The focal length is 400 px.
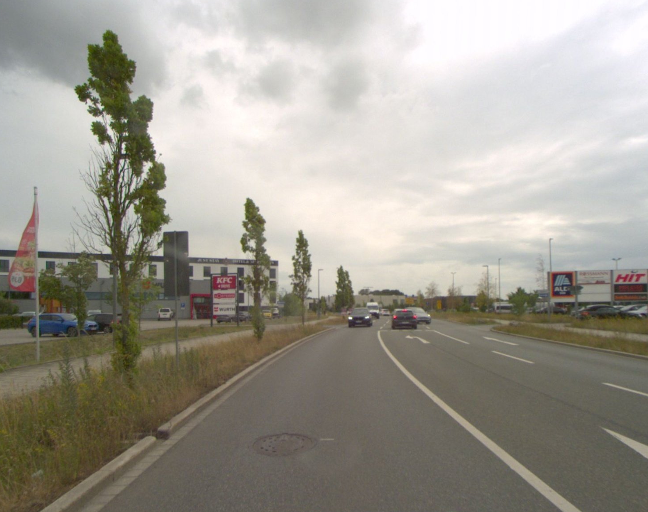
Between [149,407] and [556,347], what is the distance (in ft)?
51.8

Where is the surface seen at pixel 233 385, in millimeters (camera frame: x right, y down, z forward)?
(-1905, 2724, 8194)

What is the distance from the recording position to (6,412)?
530 centimetres

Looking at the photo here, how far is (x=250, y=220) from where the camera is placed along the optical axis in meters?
18.2

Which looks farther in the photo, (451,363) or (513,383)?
(451,363)

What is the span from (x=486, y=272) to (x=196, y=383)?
203ft

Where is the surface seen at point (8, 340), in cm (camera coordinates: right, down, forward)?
(-1883, 505, 2326)

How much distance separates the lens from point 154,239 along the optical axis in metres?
7.11

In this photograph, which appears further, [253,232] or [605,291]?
[605,291]

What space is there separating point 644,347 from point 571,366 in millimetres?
6192

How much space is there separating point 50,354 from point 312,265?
54.0 feet

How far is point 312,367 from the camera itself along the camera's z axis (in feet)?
36.2

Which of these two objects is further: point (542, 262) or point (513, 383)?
point (542, 262)

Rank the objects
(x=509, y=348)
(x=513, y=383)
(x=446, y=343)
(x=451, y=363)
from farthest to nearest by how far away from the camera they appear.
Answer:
(x=446, y=343) > (x=509, y=348) > (x=451, y=363) > (x=513, y=383)

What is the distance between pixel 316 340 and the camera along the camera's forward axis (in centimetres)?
2125

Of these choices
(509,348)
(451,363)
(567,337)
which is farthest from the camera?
(567,337)

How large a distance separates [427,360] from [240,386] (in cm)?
574

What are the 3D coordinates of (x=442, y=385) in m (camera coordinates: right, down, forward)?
(2.45, 2.68, 8.10)

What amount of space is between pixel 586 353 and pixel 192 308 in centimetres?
6248

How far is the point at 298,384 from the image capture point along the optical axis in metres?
8.78

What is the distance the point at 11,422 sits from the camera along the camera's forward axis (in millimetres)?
4506

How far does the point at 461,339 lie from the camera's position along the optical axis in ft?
63.3

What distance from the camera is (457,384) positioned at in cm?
822
